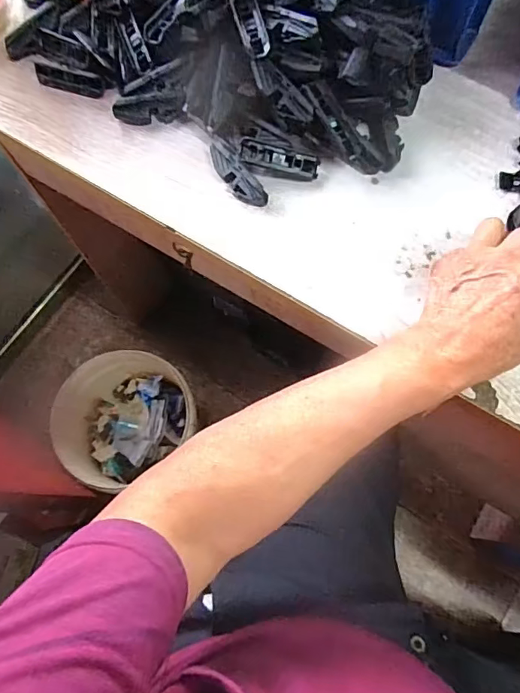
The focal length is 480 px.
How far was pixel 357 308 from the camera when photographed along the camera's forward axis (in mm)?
405

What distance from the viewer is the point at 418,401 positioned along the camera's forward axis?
33.6 centimetres

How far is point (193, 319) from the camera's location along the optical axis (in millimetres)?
1108

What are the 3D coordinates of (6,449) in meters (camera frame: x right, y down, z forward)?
(-0.659, 0.267, 1.252)

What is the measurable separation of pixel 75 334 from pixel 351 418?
1083mm

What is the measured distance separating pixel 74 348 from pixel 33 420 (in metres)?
0.22

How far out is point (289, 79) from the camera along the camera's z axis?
0.41 m

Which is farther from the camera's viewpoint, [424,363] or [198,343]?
[198,343]

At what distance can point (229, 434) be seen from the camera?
0.33 metres

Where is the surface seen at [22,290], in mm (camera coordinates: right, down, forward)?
(-776, -183, 1576)

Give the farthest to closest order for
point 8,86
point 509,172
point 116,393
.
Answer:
point 116,393
point 8,86
point 509,172

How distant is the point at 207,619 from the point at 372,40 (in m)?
0.52

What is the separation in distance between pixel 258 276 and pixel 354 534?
0.31m

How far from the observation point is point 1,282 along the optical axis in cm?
150.3

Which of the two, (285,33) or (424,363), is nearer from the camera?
(424,363)

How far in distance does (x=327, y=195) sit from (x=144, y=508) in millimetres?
307

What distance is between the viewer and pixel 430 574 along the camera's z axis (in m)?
1.08

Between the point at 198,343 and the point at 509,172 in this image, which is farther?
the point at 198,343

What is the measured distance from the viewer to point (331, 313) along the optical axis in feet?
1.33

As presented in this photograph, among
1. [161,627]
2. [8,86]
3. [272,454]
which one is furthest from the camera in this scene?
[8,86]

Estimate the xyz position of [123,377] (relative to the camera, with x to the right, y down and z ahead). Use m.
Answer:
(-0.306, 0.070, 1.081)

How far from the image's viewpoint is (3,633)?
0.22 m

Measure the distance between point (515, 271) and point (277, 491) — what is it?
0.22 meters
